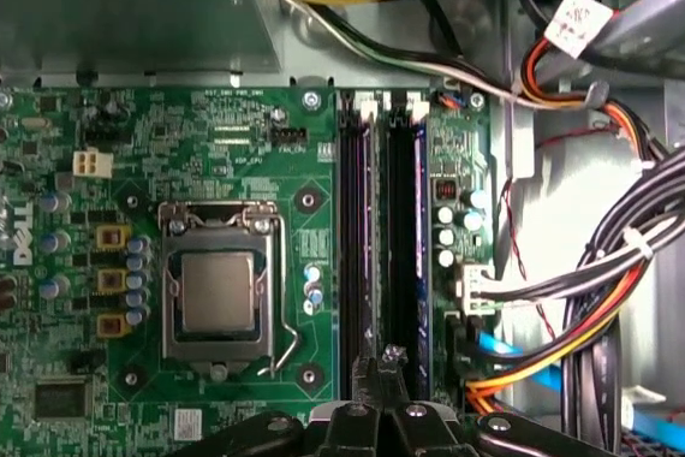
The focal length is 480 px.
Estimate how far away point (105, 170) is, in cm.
20.1
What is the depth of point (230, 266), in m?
0.20
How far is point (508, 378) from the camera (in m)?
0.17
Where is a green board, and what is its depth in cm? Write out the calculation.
Position in the image: (183, 143)
Edge pixels: (16, 280), (331, 280)
Span in the image = 331 - 16 = 315 px
Real span ~ 13.4 cm
Distance from the camera = focal length * real span / span in the image = 480 * 13.4 / 315 = 20.4 cm
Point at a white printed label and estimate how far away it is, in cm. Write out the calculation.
Position in the image: (581, 17)
Edge pixels: (556, 10), (596, 35)
Span in the image = sqrt((596 - 556)**2 + (35 - 10)**2) = 47 px
Real span ~ 1.4 cm
Distance from the camera = focal length * real span / span in the image = 480 * 1.4 / 47 = 14.3 cm
